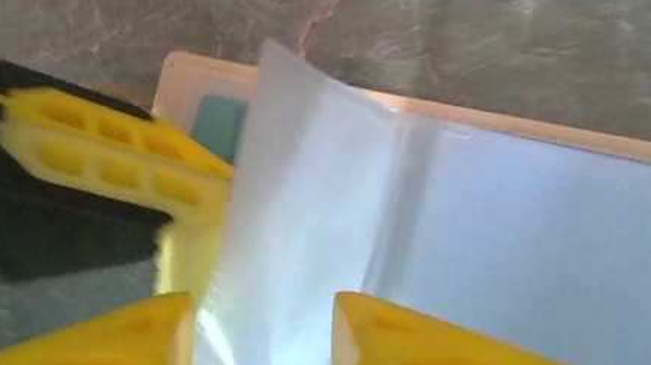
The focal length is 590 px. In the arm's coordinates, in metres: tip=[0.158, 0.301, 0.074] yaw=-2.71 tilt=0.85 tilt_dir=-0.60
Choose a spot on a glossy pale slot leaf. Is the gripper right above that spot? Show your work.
Glossy pale slot leaf: pixel (303, 198)
Going straight down, the gripper lands at: (383, 296)
Error right in the image ≈ -0.014 m
Error up in the image ≈ 0.023 m
Image right, in the arm's axes = (cos(yaw), sin(yaw)) = (cos(-2.71), sin(-2.71)) = (-0.908, -0.418)
Image up, in the arm's axes = (-sin(yaw), cos(yaw)) = (0.418, -0.908)
Move = error right * image right + error up * image up = -0.014 * (-0.908, -0.418) + 0.023 * (0.418, -0.908) = (0.022, -0.015) m
New position = tip + move = (0.158, 0.301) + (0.022, -0.015) = (0.180, 0.286) m
Distance to move = sqrt(0.022^2 + (-0.015)^2) = 0.027 m
Lined up (within 0.02 m)? 0.027 >= 0.02, so no
